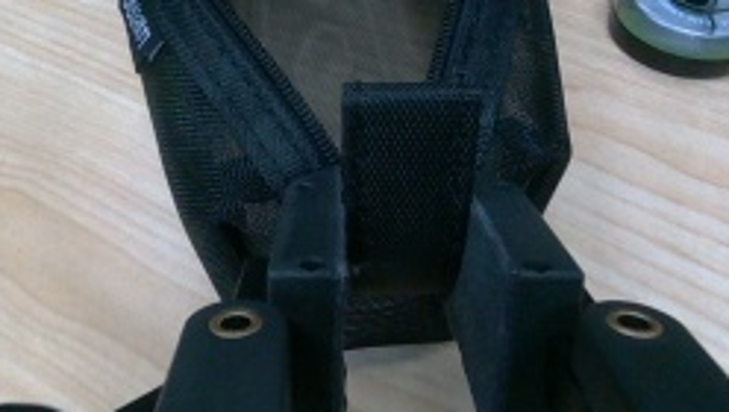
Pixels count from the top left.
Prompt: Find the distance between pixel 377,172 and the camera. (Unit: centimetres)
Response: 8.6 centimetres.

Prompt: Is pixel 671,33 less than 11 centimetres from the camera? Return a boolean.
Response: False

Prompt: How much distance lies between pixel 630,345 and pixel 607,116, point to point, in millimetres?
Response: 144 millimetres.

